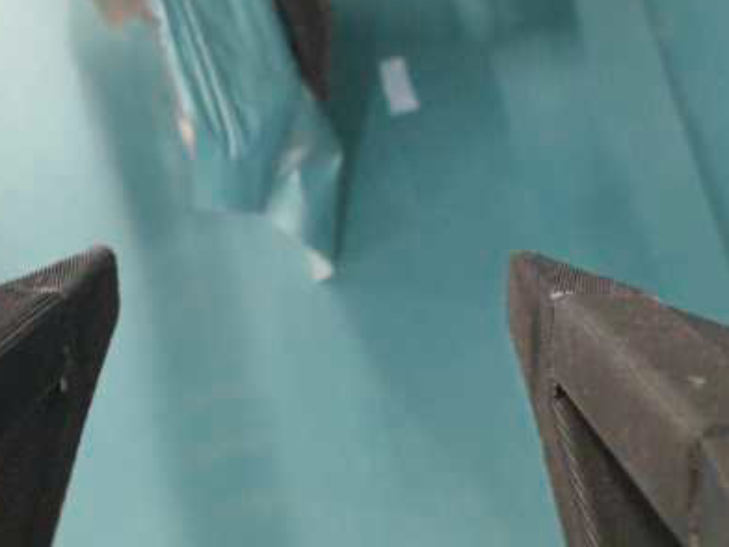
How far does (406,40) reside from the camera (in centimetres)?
40.1

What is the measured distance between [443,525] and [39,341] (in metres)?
0.264

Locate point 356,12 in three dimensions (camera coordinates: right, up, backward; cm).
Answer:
(-0.3, 8.8, -40.3)

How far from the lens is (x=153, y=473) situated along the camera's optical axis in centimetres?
37.6

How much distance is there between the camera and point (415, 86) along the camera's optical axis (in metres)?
0.398

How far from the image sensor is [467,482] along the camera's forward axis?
0.374m

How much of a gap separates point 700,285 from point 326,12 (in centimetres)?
14.6

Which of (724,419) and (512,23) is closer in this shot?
(724,419)

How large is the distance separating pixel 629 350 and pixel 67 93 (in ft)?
1.053

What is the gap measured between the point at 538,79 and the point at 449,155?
0.129 feet

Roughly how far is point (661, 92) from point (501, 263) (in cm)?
7.8

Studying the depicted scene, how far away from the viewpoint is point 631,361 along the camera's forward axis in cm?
10.8

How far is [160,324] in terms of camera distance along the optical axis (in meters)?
0.385

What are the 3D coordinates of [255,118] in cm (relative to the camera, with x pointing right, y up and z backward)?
(-2.7, 3.9, -29.9)

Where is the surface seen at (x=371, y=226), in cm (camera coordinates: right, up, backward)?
(0.2, 1.5, -39.0)

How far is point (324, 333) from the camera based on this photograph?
1.259ft

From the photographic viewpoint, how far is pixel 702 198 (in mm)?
390

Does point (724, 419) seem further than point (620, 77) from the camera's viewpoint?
No

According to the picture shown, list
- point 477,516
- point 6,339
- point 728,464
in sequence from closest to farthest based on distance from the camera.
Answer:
1. point 728,464
2. point 6,339
3. point 477,516

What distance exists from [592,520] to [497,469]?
0.253m

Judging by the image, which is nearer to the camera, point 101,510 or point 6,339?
point 6,339

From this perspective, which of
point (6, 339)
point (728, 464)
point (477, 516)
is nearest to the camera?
point (728, 464)

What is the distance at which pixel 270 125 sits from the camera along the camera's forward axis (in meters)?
0.307
